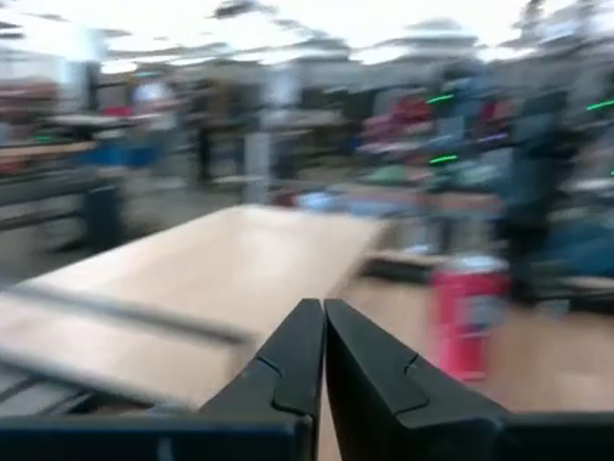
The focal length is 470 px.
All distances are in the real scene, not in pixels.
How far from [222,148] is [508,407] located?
422.5 cm

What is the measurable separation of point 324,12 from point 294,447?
171.41 inches

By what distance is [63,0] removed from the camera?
4.07 m

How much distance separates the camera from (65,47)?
401.5 cm

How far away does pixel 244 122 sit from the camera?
14.280 ft

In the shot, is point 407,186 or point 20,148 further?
point 20,148

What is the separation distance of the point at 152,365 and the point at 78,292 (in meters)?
0.12

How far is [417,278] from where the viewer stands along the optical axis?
768mm

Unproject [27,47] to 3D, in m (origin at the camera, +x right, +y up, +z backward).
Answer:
(-2.397, 1.567, -3.857)

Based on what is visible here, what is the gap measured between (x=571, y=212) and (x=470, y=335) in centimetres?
27.0

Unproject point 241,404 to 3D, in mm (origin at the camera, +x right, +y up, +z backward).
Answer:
(-9, -23, -59)

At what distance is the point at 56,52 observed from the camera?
397.9 cm

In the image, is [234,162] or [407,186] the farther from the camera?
[234,162]

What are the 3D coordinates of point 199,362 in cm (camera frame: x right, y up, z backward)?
(-5.0, -6.2, -21.1)

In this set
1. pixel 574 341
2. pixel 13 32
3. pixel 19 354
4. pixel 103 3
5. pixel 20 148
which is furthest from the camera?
pixel 103 3

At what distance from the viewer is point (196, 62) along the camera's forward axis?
429.0 centimetres

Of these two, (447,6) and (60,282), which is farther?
(447,6)

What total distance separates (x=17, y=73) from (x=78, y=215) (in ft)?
4.74

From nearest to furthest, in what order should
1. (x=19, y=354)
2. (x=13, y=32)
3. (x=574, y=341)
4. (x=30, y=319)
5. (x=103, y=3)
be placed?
(x=19, y=354) → (x=30, y=319) → (x=574, y=341) → (x=13, y=32) → (x=103, y=3)

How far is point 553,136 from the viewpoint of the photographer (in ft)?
1.90

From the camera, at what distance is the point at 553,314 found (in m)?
0.67

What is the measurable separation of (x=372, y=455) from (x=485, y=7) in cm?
406.1

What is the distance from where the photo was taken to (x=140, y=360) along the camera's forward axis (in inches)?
8.32
